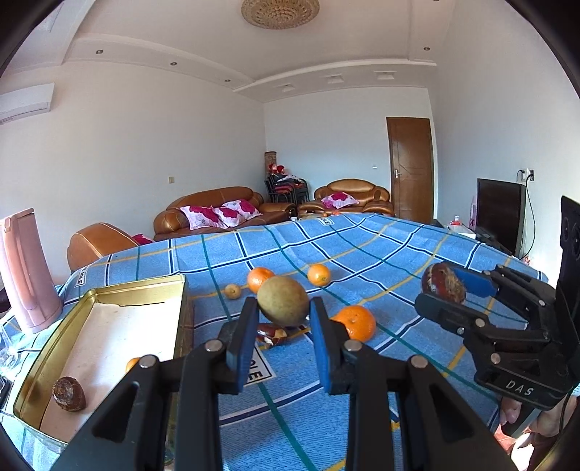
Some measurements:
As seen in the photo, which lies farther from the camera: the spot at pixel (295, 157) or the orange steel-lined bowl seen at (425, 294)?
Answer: I'd need a view that shows the orange steel-lined bowl, and this one doesn't.
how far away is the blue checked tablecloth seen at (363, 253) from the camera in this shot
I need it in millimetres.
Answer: 452 mm.
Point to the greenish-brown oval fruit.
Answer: (282, 299)
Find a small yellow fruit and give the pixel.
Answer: (233, 290)
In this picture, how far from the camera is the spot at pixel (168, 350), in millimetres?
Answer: Roughly 215 mm.
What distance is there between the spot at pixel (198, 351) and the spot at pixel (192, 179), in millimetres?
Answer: Approximately 3301 mm.
